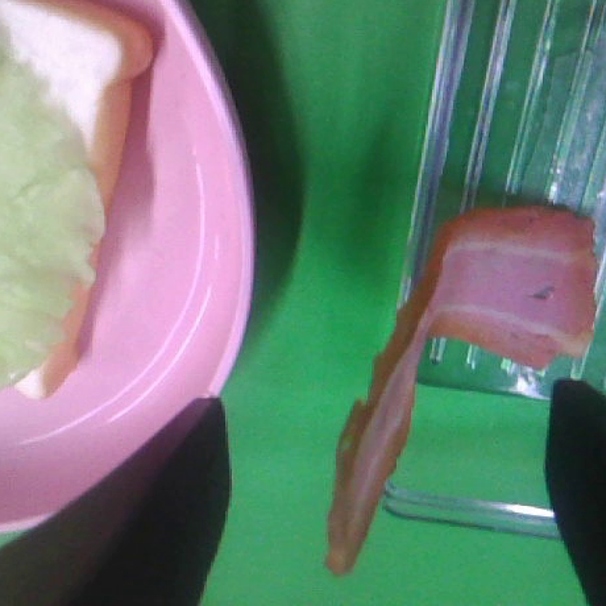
<question>the spot where the bacon at column 505, row 286 is: what camera-relative move (left/right, up/down, forward/back) gets the plate at column 160, row 341 there? Measure in inches. Positive means right and down and forward.</question>
<answer>(+4.1, -0.7, -0.4)</answer>
<question>How far should the bacon at column 505, row 286 move left/right, up/down and forward/back, in the camera's frame, to reach where the bread slice at column 87, row 52 is? Measure in inches. Count right and down and forward as positive.</question>
<answer>(-4.1, -2.2, -1.6)</answer>
